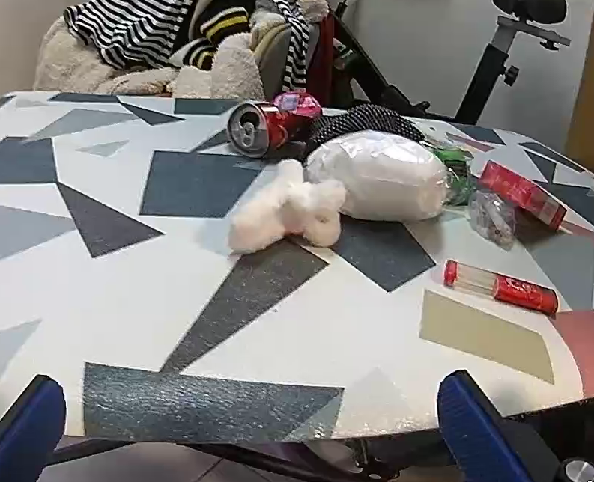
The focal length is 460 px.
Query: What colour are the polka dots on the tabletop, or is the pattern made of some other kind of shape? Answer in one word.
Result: Geometric
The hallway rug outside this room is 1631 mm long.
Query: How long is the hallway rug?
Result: The hallway rug is 1631 mm long.
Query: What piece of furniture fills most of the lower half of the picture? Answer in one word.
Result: Table
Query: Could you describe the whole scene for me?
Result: A table covered in a geometric pattern holds a scatter of small items, including a drink can lying on its side, a fluffy pale object, a white plastic-wrapped bundle and a red tube with a clear section. Behind it are striped fabrics piled on something fluffy and part of what looks like an exercise bike. The tips of two dark blue gripper fingers show at the bottom corners.
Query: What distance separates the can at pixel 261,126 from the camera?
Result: about 0.433 meters
